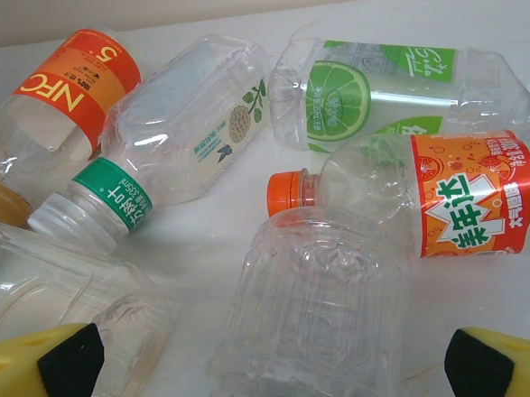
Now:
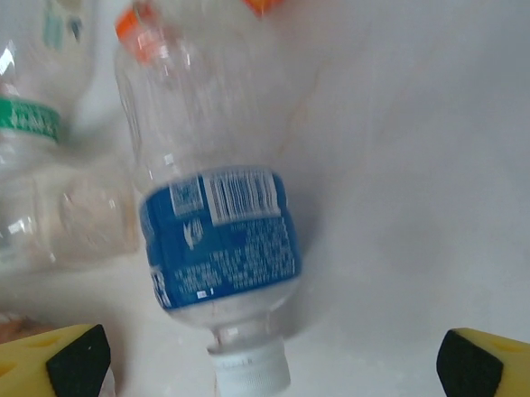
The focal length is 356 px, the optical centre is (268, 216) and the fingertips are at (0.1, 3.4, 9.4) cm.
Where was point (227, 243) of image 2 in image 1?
out of view
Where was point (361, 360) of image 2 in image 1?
out of view
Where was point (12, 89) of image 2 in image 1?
[130, 165]
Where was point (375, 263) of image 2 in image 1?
out of view
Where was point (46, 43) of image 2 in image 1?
[196, 148]
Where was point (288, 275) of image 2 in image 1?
out of view
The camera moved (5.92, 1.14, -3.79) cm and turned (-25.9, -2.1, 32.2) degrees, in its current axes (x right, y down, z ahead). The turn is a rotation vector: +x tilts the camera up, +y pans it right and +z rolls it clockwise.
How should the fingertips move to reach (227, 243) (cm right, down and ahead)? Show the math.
Same point in image 1: out of view, so can't triangulate
Estimated depth: about 12.4 cm
Right of the camera = (x - centre x) * depth / focal length = (227 - 268) * 12.4 / 356 = -1.4 cm
Down from the camera = (y - centre y) * depth / focal length = (243 - 216) * 12.4 / 356 = 0.9 cm
Offset = (right, down, depth) - fingertips = (-1.4, 0.9, 12.4) - (0.1, 3.4, 9.4) = (-1.5, -2.5, 3.0) cm
If I closed now, would that point be between the fingertips? no
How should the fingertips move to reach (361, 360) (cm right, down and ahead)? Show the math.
Same point in image 1: out of view, so can't triangulate
Estimated depth: about 16.1 cm
Right of the camera = (x - centre x) * depth / focal length = (361 - 268) * 16.1 / 356 = 4.2 cm
Down from the camera = (y - centre y) * depth / focal length = (360 - 216) * 16.1 / 356 = 6.5 cm
Offset = (right, down, depth) - fingertips = (4.2, 6.5, 16.1) - (0.1, 3.4, 9.4) = (4.1, 3.1, 6.7) cm
If I closed now, would that point be between the fingertips? no
